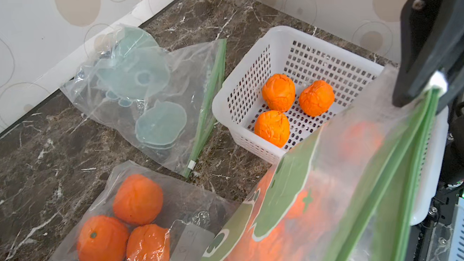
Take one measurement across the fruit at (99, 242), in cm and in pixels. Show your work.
True span ≈ 6.3 cm
Edge pixels: (78, 238), (125, 247)
Span in pixels = √((125 - 78)² + (247 - 238)²) = 48 px
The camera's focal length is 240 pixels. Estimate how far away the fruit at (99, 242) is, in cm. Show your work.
Distance from the camera = focal length × true span / span in pixels = 240 × 6.3 / 48 = 31.5 cm
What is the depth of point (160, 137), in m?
0.463
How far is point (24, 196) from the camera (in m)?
0.416
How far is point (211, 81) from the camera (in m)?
0.427
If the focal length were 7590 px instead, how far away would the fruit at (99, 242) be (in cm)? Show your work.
Distance from the camera = focal length × true span / span in pixels = 7590 × 6.3 / 48 = 996.2 cm
